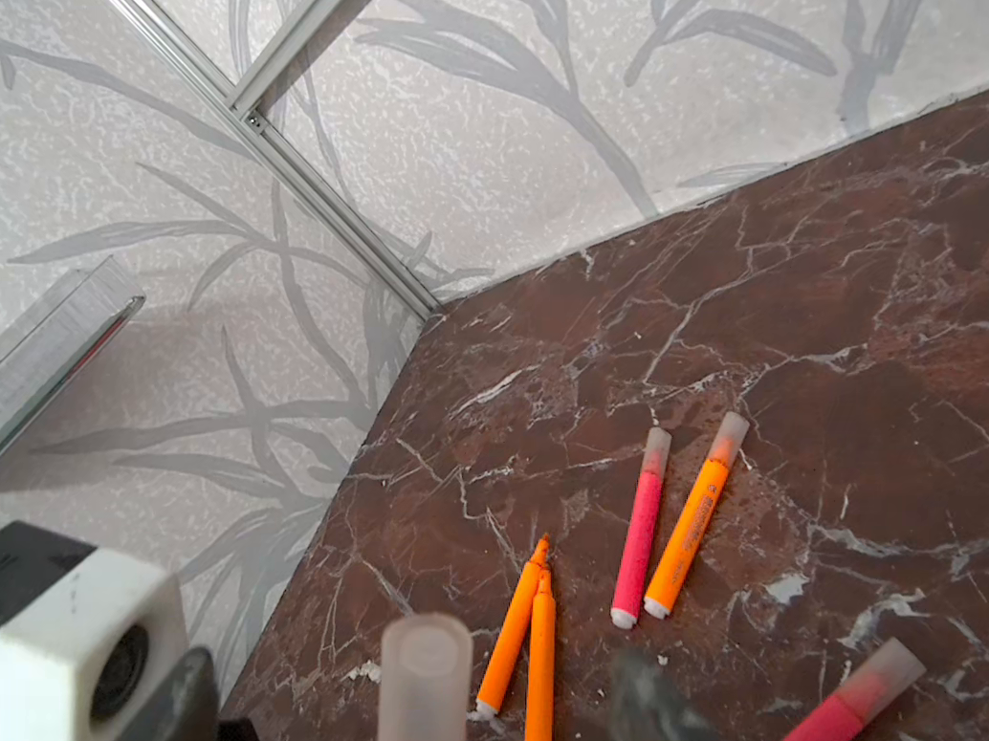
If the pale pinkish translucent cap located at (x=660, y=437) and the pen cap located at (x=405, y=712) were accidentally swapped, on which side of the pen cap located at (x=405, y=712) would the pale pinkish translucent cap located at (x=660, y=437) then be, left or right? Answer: left
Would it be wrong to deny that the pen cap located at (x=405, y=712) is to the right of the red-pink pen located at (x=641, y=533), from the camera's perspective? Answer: no
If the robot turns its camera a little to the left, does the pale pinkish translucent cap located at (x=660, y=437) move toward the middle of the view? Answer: no
